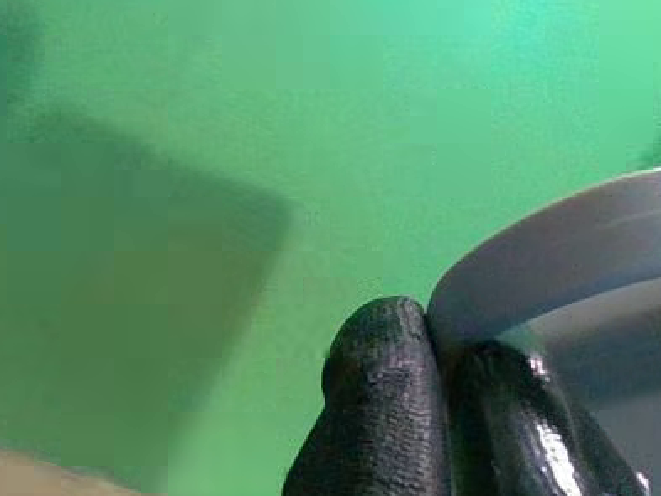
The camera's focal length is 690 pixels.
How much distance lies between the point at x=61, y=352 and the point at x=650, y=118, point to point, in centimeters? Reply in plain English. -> Straight-line distance, the point at x=61, y=352 to the point at x=650, y=118: 32.1cm.
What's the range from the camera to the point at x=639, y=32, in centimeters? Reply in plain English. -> The point at x=639, y=32 lies at roughly 33.4cm from the camera.
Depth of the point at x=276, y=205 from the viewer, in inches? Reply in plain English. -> The point at x=276, y=205 is at a depth of 13.3in.
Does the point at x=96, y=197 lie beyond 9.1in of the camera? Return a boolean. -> true
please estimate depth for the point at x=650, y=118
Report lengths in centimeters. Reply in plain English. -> The depth of the point at x=650, y=118 is 34.9cm.
